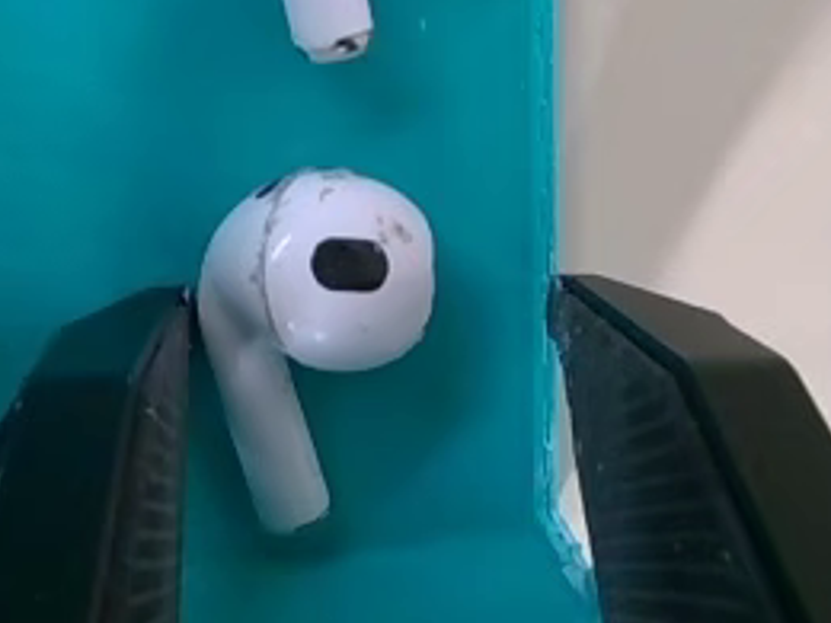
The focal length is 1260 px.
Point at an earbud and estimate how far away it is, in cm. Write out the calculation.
Location: (321, 266)
Opposite edges: (233, 442), (373, 183)
Span in the image = √((373 − 233)² + (442 − 183)²) = 294 px
Actual span ≈ 2.6 cm
Depth = focal length × actual span / span in the image = 1260 × 2.6 / 294 = 11.1 cm
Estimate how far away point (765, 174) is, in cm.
12.7
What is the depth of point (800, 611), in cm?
6.1
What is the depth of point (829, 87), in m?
0.126
